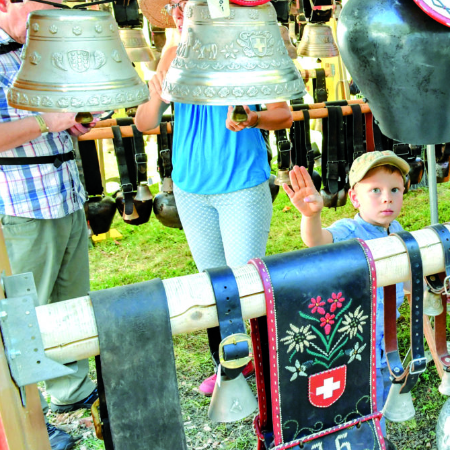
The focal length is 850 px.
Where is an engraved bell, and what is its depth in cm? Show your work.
Position in the image: (75, 65)
Edge pixels: (22, 55), (144, 85)
Apparent span = √((144 - 22)² + (85 - 55)²) = 126 px
Real span ≈ 29.3 cm
Distance from the camera = focal length · real span / apparent span = 850 · 29.3 / 126 = 197.7 cm
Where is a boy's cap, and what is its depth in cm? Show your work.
Position in the image: (373, 162)
Edge pixels: (348, 173), (402, 159)
Apparent span = √((402 - 348)² + (173 - 159)²) = 56 px
Real span ≈ 18.4 cm
Distance from the camera = focal length · real span / apparent span = 850 · 18.4 / 56 = 279.3 cm
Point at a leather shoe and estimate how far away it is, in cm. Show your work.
Position in the image: (76, 404)
Edge pixels: (50, 409), (97, 397)
Apparent span = √((97 - 50)² + (409 - 397)²) = 49 px
Real span ≈ 19.2 cm
Distance from the camera = focal length · real span / apparent span = 850 · 19.2 / 49 = 333.1 cm
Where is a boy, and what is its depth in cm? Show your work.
Position in the image: (368, 223)
Edge pixels: (350, 165), (382, 424)
Apparent span = √((382 - 350)² + (424 - 165)²) = 261 px
Real span ≈ 84.9 cm
Distance from the camera = focal length · real span / apparent span = 850 · 84.9 / 261 = 276.5 cm
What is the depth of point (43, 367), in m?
1.630
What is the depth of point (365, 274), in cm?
186.9
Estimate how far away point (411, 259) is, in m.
1.906
